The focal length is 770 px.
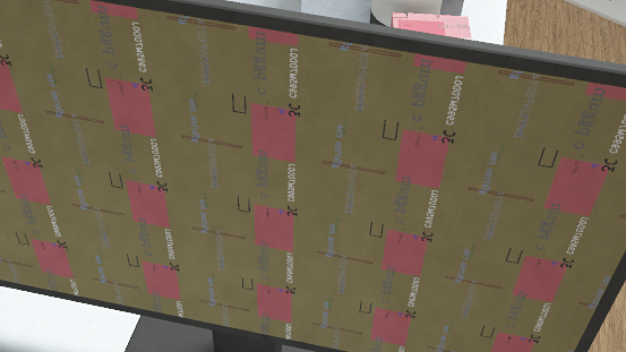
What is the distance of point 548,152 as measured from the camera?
42.8 centimetres

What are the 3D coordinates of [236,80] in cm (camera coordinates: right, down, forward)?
(-4.4, -5.4, 44.2)

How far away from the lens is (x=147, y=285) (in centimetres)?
61.8

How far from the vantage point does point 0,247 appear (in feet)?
2.05

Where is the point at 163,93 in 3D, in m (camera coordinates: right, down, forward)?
(-0.089, -0.049, 0.461)

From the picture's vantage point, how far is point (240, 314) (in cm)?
61.8

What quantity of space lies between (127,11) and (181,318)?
30.2 cm

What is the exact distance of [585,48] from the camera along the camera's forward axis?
2441 mm

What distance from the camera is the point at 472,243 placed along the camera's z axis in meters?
0.50

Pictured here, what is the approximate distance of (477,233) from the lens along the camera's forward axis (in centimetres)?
49.0

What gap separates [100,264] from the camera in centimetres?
61.0

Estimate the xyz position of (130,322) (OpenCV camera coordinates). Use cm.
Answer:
(-17.1, 13.7, 73.8)

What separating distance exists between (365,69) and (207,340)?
1.265ft

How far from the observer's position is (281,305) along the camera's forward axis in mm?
596
